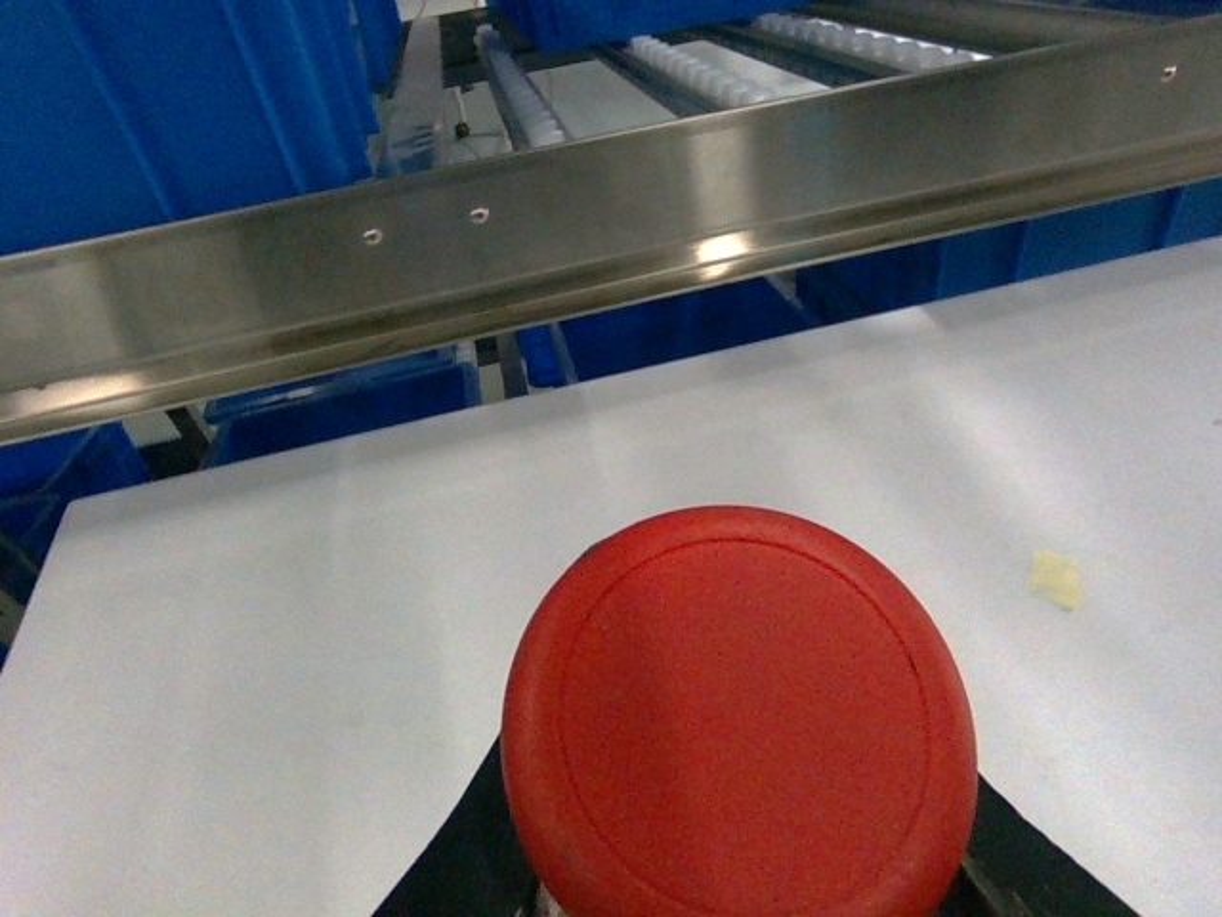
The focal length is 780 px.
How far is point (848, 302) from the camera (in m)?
1.011
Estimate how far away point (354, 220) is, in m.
0.388
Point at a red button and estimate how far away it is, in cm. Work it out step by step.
Location: (743, 734)
Endpoints: (503, 711), (969, 711)
Size in the image = 969 − 503 = 466 px
Real size ≈ 3.8 cm
Depth = focal length × real size / size in the image = 780 × 3.8 / 466 = 6.4 cm
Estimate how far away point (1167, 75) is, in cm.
45.3
